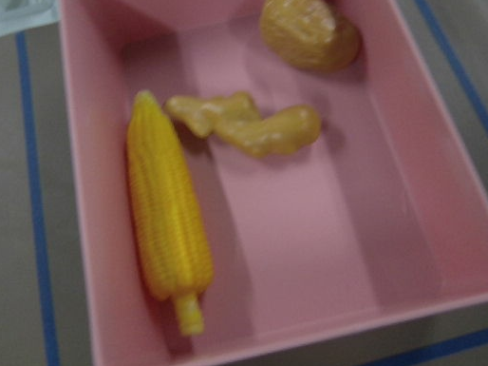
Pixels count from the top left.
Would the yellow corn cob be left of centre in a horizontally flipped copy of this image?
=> no
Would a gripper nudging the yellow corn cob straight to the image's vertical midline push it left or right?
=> right
